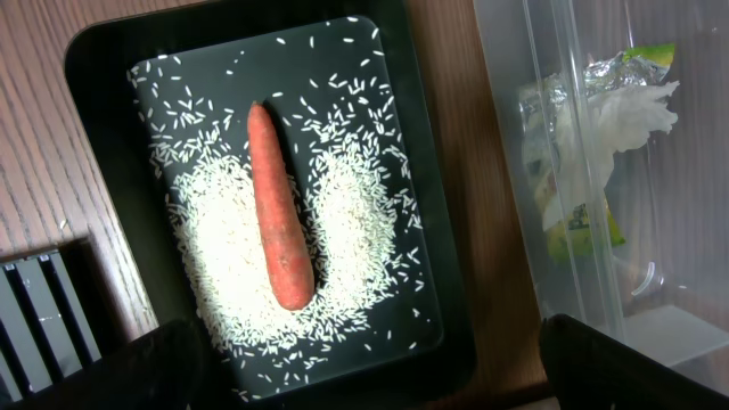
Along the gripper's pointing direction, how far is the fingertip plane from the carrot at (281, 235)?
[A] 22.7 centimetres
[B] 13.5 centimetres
[B] 13.5 centimetres

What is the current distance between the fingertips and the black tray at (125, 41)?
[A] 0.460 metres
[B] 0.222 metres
[B] 0.222 metres

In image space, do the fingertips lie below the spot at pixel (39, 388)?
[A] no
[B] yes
[A] no

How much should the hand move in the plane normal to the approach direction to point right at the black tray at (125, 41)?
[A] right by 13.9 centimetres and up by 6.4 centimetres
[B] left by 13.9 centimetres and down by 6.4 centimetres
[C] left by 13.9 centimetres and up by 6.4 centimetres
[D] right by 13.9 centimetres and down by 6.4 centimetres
[C] left by 13.9 centimetres and up by 6.4 centimetres

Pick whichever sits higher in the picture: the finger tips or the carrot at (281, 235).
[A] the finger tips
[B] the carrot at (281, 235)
[B] the carrot at (281, 235)

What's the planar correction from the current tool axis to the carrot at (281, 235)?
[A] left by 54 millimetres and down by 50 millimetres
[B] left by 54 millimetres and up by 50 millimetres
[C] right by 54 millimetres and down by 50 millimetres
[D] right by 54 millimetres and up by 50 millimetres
[A] left by 54 millimetres and down by 50 millimetres

